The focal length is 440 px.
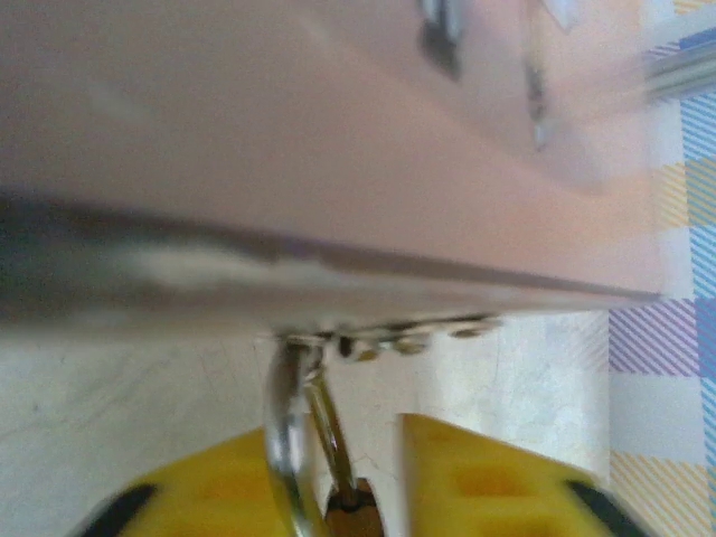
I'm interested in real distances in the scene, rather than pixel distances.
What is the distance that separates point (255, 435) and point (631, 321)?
0.566 metres

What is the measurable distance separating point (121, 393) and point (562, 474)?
86 millimetres

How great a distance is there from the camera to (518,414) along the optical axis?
26.3cm

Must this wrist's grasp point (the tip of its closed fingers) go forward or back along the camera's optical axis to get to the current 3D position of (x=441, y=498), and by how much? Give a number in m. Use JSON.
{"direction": "back", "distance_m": 0.034}

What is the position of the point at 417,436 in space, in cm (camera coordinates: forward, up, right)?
(7.7, -2.9, 1.2)

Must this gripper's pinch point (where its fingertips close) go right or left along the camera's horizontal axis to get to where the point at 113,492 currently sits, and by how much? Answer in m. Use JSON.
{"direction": "left", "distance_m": 0.051}

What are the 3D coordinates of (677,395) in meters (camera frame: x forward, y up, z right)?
(0.472, -0.136, 0.354)

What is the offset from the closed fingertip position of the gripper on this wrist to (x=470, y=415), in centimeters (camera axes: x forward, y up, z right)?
(12.3, -3.7, 5.8)

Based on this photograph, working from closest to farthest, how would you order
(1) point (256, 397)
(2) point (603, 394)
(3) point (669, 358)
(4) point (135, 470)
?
(4) point (135, 470), (1) point (256, 397), (2) point (603, 394), (3) point (669, 358)

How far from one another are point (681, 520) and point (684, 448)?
0.070 meters

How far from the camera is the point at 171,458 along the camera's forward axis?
102 millimetres

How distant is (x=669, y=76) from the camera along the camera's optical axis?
0.554 meters

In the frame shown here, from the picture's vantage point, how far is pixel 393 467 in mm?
165

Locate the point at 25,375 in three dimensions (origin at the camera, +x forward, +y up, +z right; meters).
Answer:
(0.081, -0.020, -0.061)

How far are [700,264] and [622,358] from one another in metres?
0.137

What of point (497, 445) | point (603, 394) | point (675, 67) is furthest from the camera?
point (675, 67)

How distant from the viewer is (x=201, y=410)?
108 millimetres

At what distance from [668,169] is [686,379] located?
0.851 feet

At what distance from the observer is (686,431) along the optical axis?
1.501 ft

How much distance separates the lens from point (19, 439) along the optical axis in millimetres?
80

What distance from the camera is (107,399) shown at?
3.62 inches

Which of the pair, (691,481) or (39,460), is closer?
(39,460)

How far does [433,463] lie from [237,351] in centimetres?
6.6

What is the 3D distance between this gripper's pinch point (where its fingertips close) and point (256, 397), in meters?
0.039

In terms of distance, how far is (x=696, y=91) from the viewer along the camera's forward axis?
0.548 meters

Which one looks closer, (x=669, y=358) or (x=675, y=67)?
(x=669, y=358)

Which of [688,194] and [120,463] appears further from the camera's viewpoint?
[688,194]
